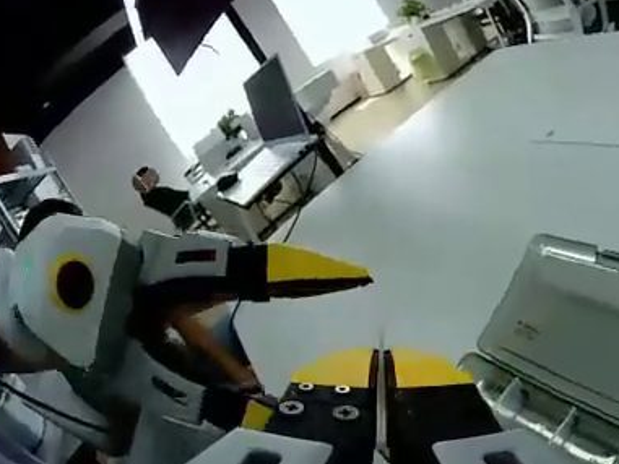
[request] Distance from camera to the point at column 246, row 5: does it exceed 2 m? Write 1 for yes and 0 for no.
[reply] 1
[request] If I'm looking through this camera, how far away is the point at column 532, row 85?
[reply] ~0.645 m
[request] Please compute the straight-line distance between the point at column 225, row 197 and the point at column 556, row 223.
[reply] ~0.904 m
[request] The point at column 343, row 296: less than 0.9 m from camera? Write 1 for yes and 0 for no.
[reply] 1
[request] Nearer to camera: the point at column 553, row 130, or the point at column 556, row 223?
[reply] the point at column 556, row 223
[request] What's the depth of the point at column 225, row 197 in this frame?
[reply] ~1.040 m
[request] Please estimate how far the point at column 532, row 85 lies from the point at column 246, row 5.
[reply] ~4.666 m
